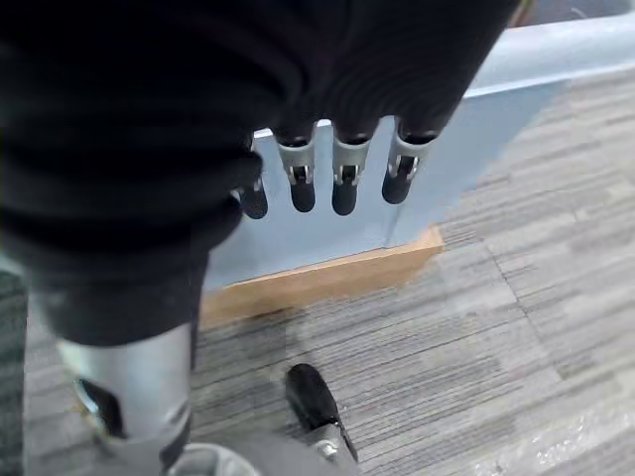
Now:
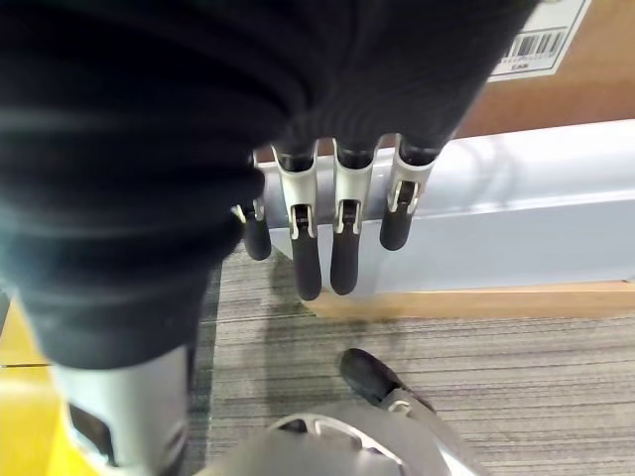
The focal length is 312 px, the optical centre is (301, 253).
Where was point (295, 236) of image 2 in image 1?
moved
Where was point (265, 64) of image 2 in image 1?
on the gripper
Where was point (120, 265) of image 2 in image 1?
on the gripper
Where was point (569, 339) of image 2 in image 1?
[380, 306]
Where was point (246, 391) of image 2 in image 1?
[72, 442]
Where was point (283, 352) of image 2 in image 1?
hidden
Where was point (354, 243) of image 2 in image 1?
moved
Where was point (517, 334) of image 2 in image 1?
[341, 311]
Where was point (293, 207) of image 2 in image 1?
moved
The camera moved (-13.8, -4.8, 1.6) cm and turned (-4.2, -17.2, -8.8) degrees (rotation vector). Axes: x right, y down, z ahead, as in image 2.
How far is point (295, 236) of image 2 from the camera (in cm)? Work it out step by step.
In image 1: it moved, so can't triangulate
Depth by eye ≈ 14.9 cm
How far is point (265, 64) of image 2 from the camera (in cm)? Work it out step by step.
In image 1: it moves with the camera, so can't triangulate
Depth by eye ≈ 6.2 cm
